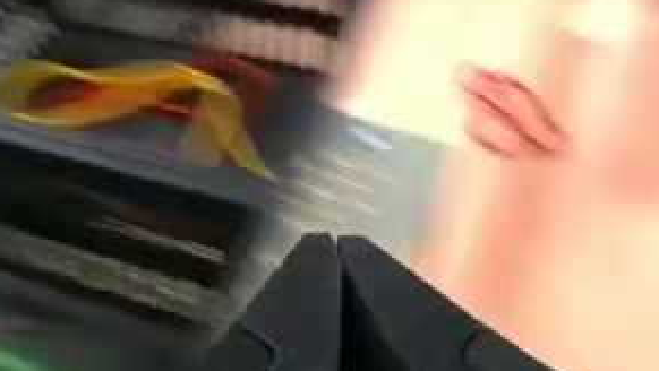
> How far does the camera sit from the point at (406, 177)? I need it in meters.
0.257 m
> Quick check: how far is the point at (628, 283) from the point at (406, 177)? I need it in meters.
0.213 m
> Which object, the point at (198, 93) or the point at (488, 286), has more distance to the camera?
the point at (488, 286)
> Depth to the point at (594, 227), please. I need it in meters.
0.440 m
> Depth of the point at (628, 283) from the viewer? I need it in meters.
0.413 m
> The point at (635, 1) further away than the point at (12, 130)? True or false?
true
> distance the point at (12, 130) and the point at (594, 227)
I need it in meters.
0.345 m
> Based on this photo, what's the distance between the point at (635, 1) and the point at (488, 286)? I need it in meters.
0.316 m
